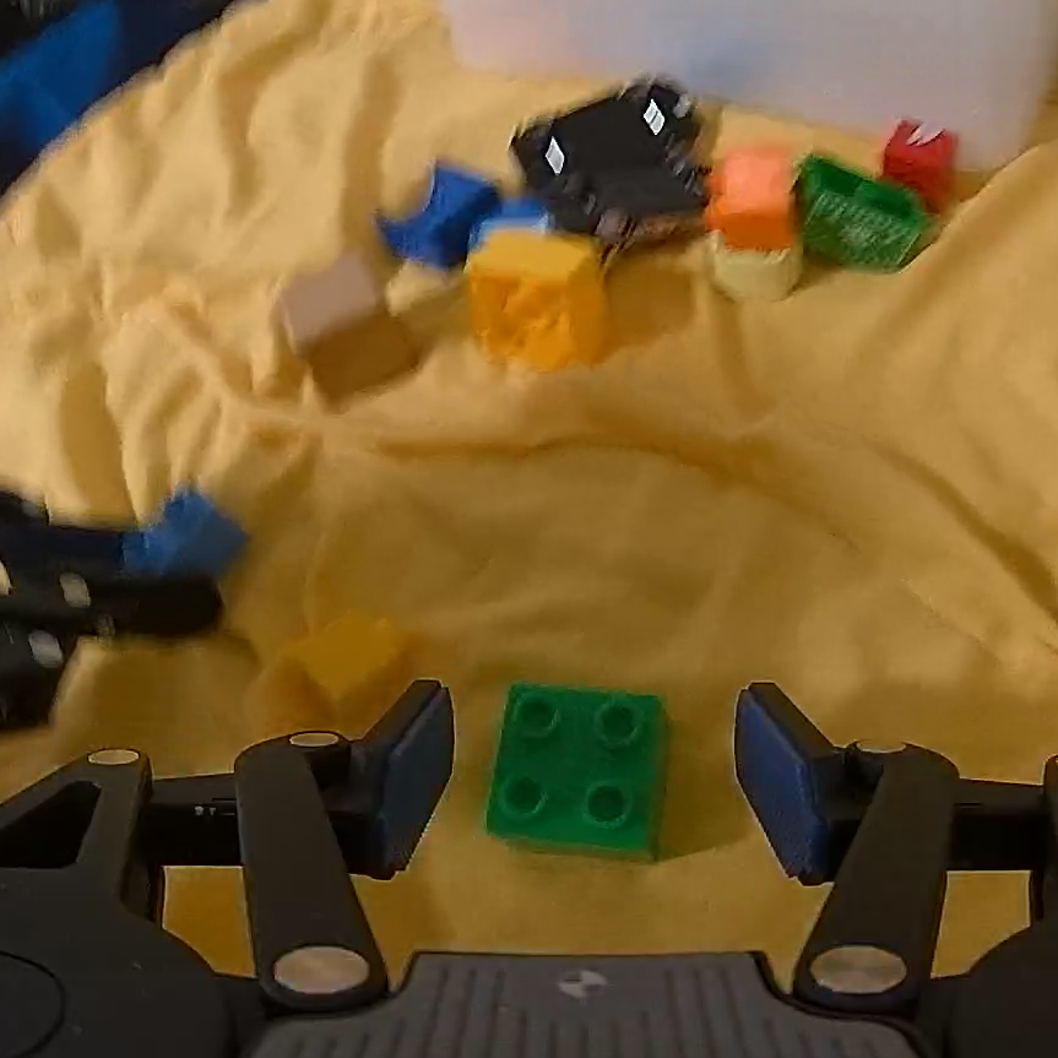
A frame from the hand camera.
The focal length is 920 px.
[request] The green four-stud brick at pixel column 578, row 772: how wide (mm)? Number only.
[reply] 32
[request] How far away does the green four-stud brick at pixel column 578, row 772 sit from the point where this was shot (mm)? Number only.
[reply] 159
